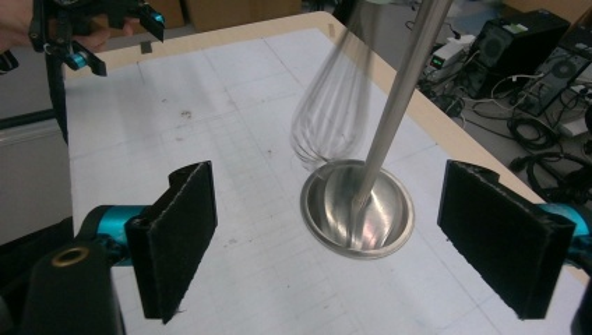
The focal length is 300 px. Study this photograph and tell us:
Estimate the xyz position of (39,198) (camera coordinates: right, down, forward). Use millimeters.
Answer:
(-931, 116, 1095)

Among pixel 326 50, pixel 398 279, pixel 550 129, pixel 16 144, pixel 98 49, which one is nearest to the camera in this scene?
pixel 398 279

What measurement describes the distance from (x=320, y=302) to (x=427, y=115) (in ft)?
1.242

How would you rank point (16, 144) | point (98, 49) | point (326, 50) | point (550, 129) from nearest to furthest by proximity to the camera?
point (98, 49), point (326, 50), point (16, 144), point (550, 129)

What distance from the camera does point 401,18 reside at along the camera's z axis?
220.1cm

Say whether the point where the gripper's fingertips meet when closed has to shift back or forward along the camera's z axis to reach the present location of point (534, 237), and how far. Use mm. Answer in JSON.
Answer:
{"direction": "back", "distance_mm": 48}

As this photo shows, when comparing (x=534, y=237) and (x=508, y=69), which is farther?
(x=508, y=69)

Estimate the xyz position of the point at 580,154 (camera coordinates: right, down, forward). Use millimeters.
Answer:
(1307, -59, 1387)

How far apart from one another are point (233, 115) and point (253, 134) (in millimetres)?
55

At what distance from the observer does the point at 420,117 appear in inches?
20.68

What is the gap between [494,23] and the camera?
1.382 m

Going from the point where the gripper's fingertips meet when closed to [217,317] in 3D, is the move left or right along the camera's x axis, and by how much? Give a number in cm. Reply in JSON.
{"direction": "left", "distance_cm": 8.8}

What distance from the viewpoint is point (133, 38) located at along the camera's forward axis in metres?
1.785

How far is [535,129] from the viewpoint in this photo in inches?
57.95

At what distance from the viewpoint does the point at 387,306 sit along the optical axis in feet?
1.052

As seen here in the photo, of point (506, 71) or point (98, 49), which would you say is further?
point (506, 71)

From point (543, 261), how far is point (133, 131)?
50.0 cm

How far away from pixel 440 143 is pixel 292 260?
0.308m

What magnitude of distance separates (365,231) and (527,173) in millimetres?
1292

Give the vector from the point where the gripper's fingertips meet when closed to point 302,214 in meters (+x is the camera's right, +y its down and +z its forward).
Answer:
(-0.001, 0.053, 0.270)

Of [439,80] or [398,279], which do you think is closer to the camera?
[398,279]

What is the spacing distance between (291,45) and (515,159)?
4.055ft

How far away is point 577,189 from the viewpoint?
1.198 metres

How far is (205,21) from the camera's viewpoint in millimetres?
1859

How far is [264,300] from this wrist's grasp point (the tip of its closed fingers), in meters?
0.249

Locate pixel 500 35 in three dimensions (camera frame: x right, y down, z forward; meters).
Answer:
(0.924, -0.594, 1.359)

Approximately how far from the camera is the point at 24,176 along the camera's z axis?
45.14 inches
